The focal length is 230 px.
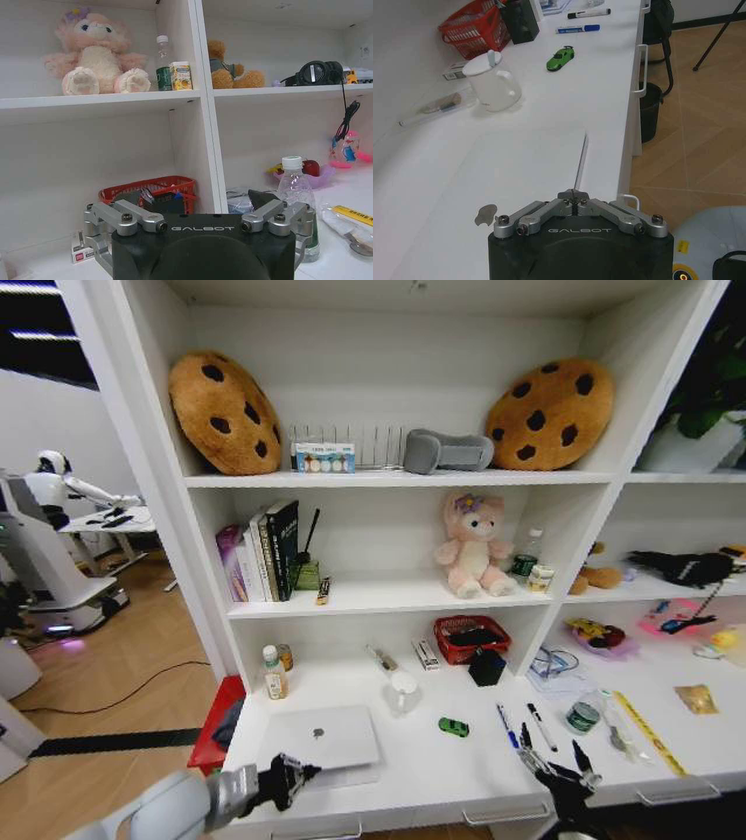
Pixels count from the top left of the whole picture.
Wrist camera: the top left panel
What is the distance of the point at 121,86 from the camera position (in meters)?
0.513

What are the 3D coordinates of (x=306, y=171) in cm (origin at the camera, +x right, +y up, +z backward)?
(46.5, -11.2, -85.5)

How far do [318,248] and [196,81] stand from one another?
42.9cm

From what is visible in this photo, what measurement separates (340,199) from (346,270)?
1.228 feet

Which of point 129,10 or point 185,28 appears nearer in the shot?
point 185,28

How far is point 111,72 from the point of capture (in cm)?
56.1

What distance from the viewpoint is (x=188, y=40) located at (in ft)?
1.879

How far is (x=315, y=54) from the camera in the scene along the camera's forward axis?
1.074 m

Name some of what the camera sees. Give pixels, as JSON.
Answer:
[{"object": "clear plastic water bottle", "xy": [297, 189]}]

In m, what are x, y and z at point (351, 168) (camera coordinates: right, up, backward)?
(0.749, -0.116, -1.004)

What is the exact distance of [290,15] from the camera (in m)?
0.911

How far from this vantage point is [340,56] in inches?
45.15

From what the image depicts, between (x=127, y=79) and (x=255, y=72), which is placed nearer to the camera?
(x=127, y=79)

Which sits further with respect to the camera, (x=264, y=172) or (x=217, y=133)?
(x=264, y=172)

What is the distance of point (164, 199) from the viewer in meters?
0.546

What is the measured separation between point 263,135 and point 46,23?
0.833 metres

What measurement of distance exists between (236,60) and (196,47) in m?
0.400

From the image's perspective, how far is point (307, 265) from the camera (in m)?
0.376
